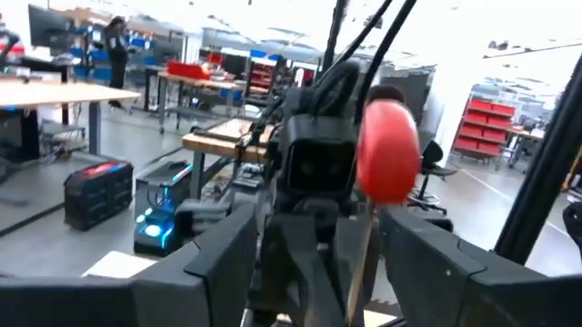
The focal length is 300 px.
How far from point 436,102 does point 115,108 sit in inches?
219.66

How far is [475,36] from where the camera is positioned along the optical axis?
14.217 ft

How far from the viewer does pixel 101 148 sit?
3.46m

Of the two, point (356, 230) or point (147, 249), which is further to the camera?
point (147, 249)

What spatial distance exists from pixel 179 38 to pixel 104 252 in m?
4.06

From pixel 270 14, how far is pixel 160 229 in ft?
13.00

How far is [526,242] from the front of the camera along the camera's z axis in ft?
1.45

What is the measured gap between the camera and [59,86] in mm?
2918

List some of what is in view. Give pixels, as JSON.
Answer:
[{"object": "red-handled screwdriver", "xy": [387, 149]}]

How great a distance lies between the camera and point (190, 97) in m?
4.78

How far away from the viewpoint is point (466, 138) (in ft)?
16.23

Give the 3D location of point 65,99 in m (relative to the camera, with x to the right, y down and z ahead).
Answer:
(-1.868, -0.549, 2.391)

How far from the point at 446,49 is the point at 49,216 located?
17.021 feet

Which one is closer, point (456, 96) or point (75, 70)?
point (75, 70)

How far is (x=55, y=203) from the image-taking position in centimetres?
228.0

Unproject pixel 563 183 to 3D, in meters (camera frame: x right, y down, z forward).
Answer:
(0.375, 0.023, 0.404)

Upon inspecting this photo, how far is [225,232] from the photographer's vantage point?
7.9 cm

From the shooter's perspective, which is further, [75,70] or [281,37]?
[281,37]
